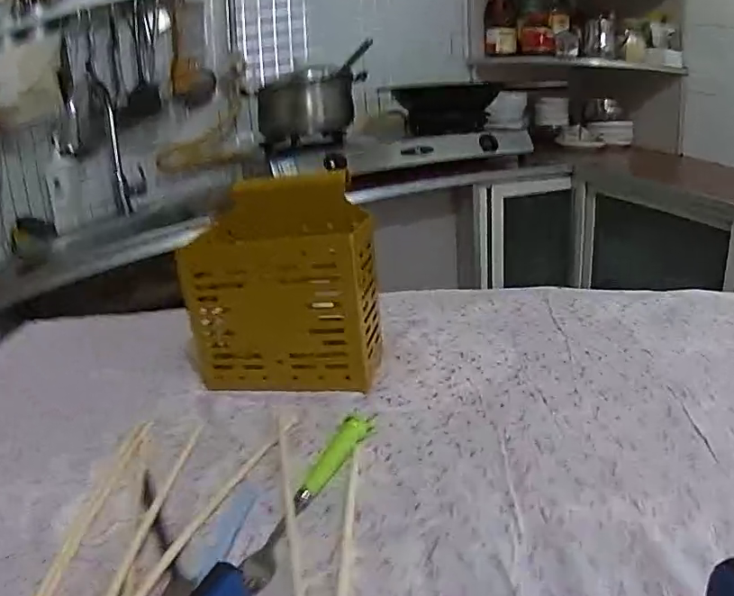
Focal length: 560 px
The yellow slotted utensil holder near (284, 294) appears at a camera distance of 43.4 centimeters.
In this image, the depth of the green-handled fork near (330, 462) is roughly 35.7 centimeters.
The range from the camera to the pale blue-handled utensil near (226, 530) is 31.4 centimeters.
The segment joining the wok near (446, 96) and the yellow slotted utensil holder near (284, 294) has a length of 117.5 centimeters.
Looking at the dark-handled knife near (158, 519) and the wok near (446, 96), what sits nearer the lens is the dark-handled knife.
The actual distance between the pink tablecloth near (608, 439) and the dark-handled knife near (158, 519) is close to 31.4 centimeters.
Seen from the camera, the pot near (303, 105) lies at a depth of 129.1 centimeters.
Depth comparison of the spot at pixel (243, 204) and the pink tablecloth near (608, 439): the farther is the spot at pixel (243, 204).
